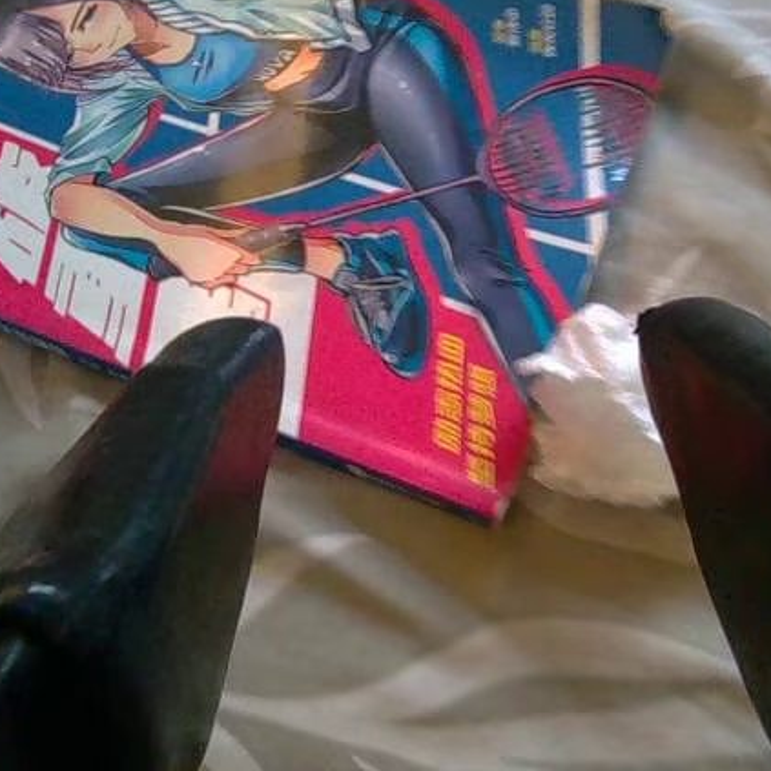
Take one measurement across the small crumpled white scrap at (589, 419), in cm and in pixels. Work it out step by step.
Physical size ~ 4.1 cm
Opposite edges: (565, 323), (610, 503)
Apparent size = sqrt((610 - 565)**2 + (503 - 323)**2) = 186 px
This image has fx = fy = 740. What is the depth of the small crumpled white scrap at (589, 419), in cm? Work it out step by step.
Depth = focal length * physical size / apparent size = 740 * 4.1 / 186 = 16.3 cm
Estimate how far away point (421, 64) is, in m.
0.206
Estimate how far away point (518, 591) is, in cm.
17.0
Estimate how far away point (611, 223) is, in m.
0.195
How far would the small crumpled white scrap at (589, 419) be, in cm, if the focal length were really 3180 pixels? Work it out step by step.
Depth = focal length * physical size / apparent size = 3180 * 4.1 / 186 = 70.1 cm
